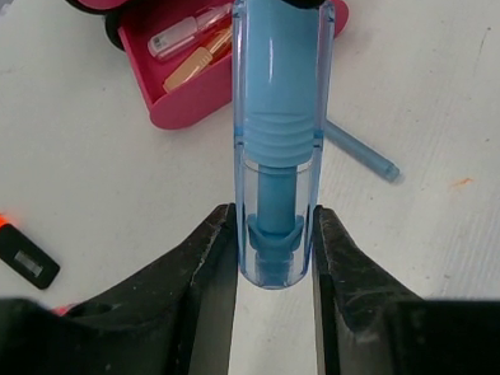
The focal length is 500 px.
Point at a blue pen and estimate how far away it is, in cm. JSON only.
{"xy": [276, 121], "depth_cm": 13.2}
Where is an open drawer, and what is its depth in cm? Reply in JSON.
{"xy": [182, 112], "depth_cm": 40.6}
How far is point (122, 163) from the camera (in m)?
0.436
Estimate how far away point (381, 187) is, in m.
0.347
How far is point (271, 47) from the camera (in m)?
0.128
